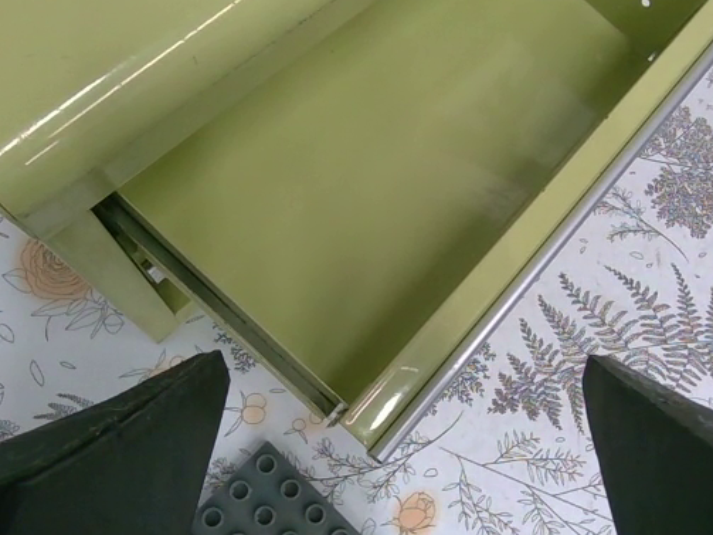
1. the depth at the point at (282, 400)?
It's 30.3 cm away.
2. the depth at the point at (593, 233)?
It's 34.6 cm away.
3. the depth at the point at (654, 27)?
It's 27.6 cm away.
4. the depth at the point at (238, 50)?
It's 16.1 cm away.
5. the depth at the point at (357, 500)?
It's 29.1 cm away.
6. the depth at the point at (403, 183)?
It's 25.4 cm away.
